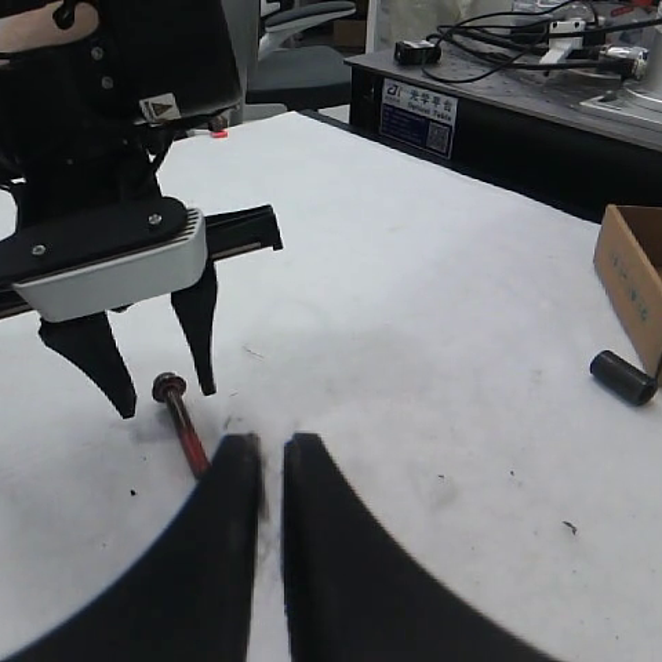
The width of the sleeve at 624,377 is 0.021 meters.
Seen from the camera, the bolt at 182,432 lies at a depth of 0.374 meters.
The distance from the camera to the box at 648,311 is 0.413 meters.
